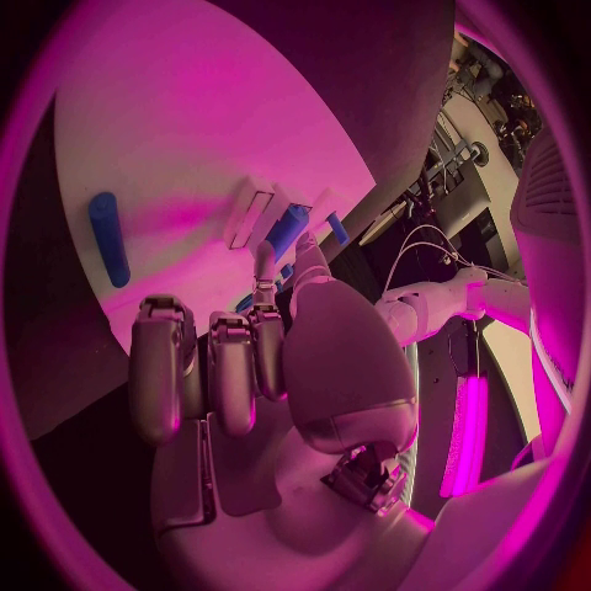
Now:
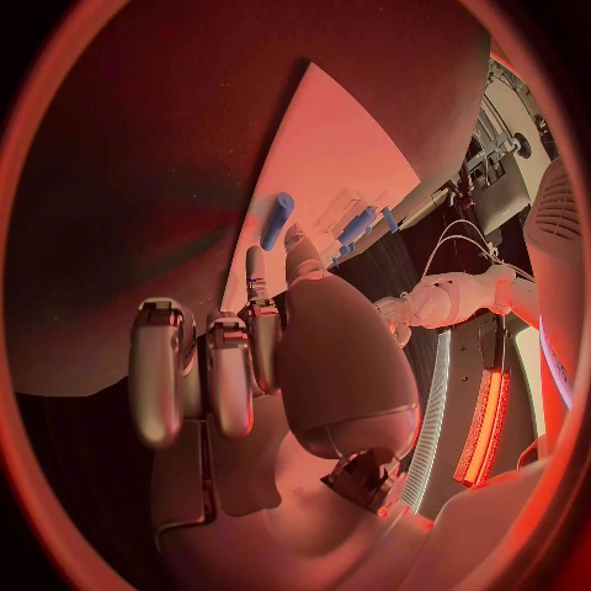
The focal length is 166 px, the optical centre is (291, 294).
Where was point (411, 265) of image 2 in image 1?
[374, 279]
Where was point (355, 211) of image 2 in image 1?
[273, 215]
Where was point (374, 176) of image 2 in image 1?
[301, 161]
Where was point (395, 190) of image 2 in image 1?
[344, 190]
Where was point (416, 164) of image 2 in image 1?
[369, 154]
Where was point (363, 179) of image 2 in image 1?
[280, 163]
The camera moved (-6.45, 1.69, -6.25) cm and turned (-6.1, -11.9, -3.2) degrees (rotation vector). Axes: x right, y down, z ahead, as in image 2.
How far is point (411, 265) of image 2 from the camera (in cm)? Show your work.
Same point in image 1: (374, 279)
Lens distortion: too large to triangulate
Estimated depth: about 219.8 cm
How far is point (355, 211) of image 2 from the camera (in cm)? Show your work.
Same point in image 1: (273, 215)
Lens distortion: too large to triangulate
Estimated depth: about 18.9 cm
